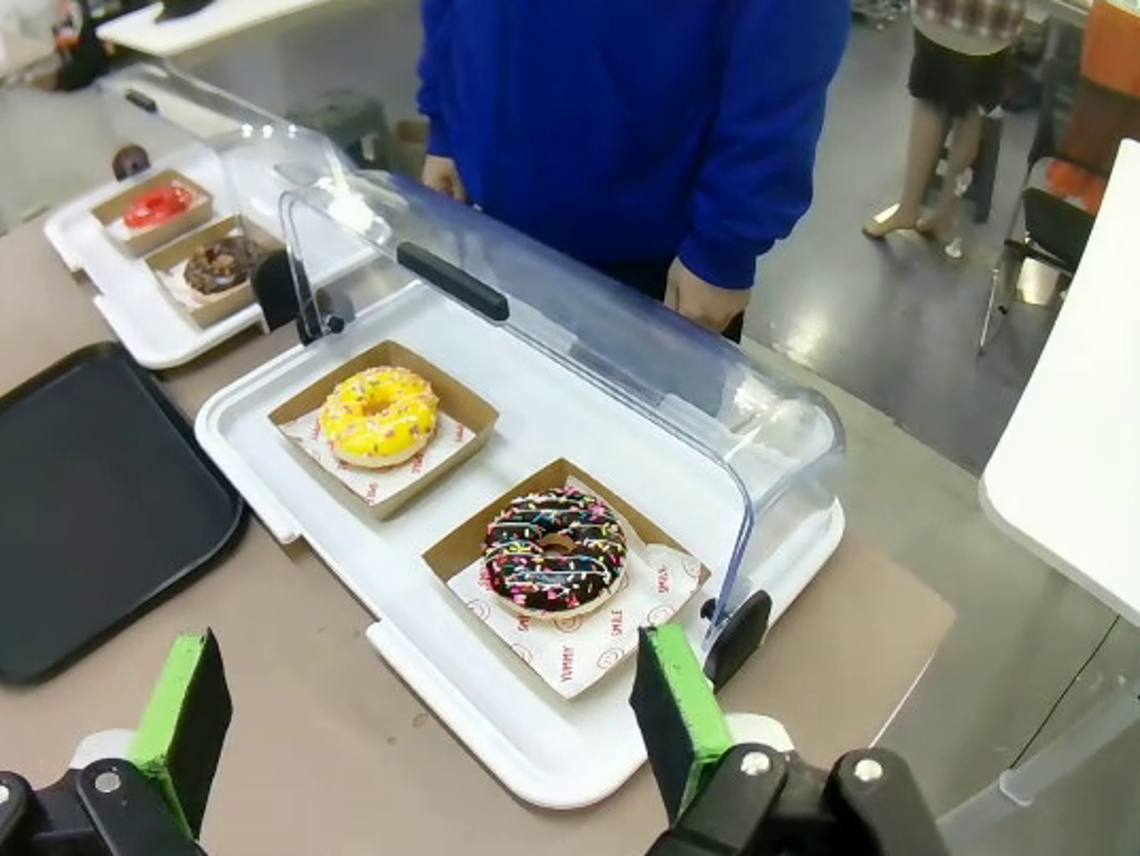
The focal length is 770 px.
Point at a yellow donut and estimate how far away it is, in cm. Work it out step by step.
Position in the image: (381, 411)
Opposite edges: (330, 443), (431, 393)
Size in the image = √((431 - 330)² + (443 - 393)²) = 113 px
Real size ≈ 8.7 cm
Distance = focal length × real size / size in the image = 770 × 8.7 / 113 = 59.3 cm
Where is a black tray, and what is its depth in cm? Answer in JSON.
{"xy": [79, 506], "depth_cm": 59.2}
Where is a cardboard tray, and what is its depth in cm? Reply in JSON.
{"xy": [461, 400], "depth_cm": 60.0}
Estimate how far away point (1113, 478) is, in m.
0.501
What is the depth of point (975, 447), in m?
1.581
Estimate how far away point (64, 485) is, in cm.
61.1
